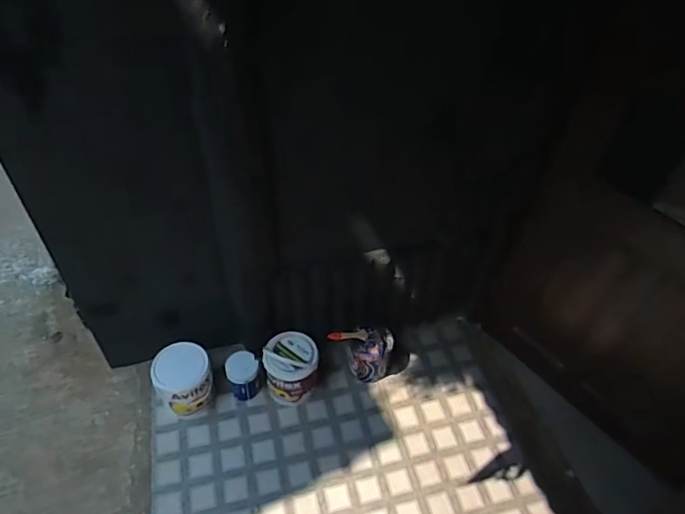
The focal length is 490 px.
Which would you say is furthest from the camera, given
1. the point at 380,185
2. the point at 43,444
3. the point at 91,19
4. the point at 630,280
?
the point at 380,185

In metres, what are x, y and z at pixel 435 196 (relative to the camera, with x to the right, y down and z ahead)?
(0.358, -0.233, 1.892)

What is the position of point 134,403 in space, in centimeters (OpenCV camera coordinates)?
(-72.8, 51.4, 172.8)

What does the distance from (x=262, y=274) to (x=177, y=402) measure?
51.9cm

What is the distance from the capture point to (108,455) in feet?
5.26

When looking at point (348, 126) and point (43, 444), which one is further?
point (348, 126)

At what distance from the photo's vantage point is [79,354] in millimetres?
1834

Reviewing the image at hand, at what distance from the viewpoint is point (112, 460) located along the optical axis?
159.7cm

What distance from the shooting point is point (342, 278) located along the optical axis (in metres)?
1.72

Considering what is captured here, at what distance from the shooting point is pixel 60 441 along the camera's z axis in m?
1.63

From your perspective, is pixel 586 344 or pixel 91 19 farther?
pixel 586 344

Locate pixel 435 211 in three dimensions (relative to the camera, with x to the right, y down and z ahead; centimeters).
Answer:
(36.0, -17.7, 192.0)

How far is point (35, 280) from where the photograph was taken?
2.20m

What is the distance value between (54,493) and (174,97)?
1272 millimetres

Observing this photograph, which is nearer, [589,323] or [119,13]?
[119,13]

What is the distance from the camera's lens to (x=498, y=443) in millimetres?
1727

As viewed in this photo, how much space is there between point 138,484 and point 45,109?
1.13 meters

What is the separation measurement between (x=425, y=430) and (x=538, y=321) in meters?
0.59

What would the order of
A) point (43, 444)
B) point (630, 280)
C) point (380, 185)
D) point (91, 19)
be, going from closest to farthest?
point (91, 19)
point (630, 280)
point (43, 444)
point (380, 185)

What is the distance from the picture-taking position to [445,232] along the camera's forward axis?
6.259 ft

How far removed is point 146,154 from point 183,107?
0.528 feet

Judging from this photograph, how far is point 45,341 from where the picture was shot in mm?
1951

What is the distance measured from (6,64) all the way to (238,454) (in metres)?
1.26
